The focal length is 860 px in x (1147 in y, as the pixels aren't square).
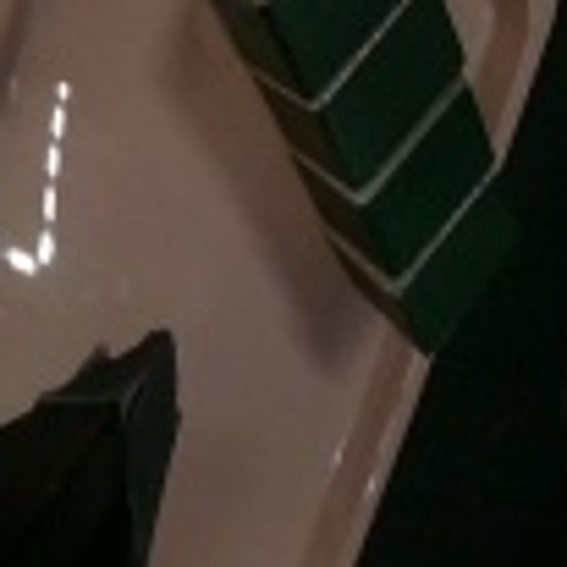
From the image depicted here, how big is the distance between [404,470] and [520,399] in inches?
2.16

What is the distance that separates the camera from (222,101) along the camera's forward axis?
0.749ft

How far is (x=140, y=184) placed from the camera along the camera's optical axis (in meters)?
0.22

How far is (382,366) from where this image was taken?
28.0 centimetres

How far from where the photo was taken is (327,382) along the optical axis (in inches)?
10.76

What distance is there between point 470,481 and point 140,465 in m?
0.22

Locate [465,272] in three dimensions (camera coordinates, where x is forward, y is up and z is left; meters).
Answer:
(0.239, 0.002, -0.051)

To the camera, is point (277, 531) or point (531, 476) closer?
point (277, 531)

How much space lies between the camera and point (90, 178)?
0.22m

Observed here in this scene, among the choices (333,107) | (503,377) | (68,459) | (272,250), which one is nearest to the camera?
(68,459)

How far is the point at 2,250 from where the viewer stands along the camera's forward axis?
0.21 metres

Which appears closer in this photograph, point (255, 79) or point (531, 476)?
point (255, 79)

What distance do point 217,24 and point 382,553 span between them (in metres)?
0.16

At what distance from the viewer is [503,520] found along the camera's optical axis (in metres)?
0.34

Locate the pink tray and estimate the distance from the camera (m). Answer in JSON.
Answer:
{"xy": [68, 228], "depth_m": 0.218}

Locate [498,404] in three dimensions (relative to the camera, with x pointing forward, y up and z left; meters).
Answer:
(0.320, -0.034, -0.080)

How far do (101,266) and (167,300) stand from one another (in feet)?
0.07

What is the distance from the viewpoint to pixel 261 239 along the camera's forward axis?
9.73 inches

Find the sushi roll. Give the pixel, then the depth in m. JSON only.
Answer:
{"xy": [360, 74], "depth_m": 0.207}
